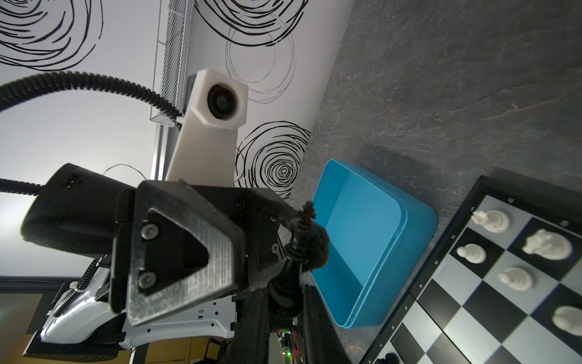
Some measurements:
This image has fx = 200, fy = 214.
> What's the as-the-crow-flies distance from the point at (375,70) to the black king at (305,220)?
The distance is about 39.7 cm.
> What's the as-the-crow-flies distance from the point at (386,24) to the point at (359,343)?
The distance is about 51.3 cm.
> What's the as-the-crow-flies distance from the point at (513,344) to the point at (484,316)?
The distance is about 2.1 cm.
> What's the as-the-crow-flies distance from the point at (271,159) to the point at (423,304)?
The distance is about 51.5 cm.
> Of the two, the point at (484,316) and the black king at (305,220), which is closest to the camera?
The black king at (305,220) is closest.
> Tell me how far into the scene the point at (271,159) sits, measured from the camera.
65.9 cm or so.
